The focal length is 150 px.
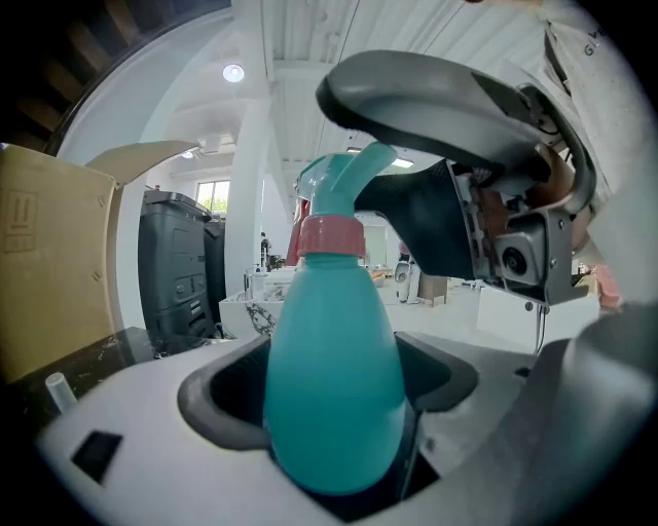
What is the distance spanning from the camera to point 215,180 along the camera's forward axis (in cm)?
491.7

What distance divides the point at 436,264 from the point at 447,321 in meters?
2.725

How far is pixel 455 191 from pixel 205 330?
1.235 m

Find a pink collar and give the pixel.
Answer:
(331, 234)

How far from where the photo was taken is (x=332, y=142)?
7.022 ft

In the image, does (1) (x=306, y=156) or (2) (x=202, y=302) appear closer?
(2) (x=202, y=302)

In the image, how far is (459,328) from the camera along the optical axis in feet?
5.535

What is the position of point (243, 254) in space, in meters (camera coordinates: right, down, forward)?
(-0.649, -0.043, 1.054)

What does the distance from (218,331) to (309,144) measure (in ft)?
9.022

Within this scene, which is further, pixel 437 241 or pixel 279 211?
pixel 279 211

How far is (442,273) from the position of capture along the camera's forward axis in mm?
102

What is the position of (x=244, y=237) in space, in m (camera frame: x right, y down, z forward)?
(-0.644, -0.165, 1.055)

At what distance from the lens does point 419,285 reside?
2967mm

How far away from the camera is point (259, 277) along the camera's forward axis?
0.913 meters

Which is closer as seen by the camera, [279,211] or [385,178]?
[385,178]

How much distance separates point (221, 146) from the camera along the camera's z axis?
3931mm

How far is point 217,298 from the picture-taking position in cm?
104.1

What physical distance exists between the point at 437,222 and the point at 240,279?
1225 mm
